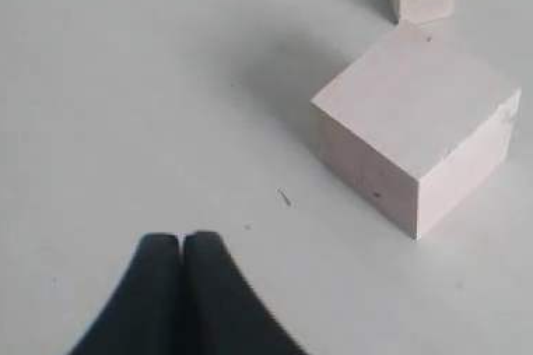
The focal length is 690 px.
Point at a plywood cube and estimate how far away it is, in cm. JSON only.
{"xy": [416, 119], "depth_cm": 37.9}
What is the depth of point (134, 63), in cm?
56.4
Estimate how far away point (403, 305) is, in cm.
40.3
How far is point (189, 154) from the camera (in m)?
0.50
